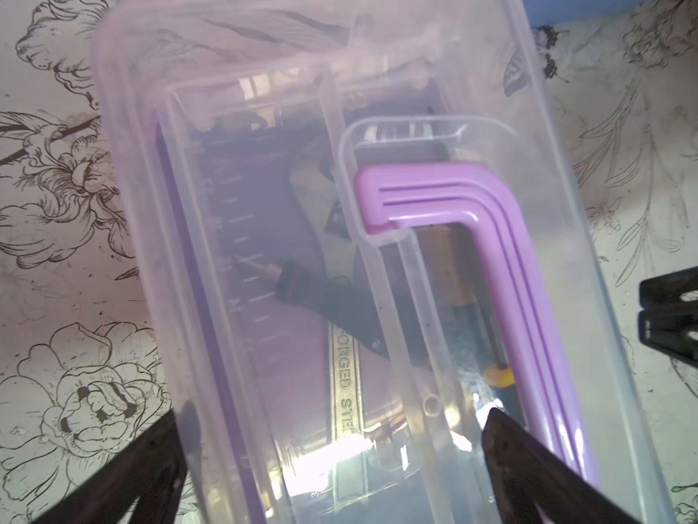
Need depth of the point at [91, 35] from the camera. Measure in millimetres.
~186 millimetres
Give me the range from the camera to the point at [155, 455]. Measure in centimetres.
~7.6 centimetres
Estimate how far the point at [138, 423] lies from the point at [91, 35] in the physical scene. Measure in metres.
~0.239 metres
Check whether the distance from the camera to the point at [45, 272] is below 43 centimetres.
yes
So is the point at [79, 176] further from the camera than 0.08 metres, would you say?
yes
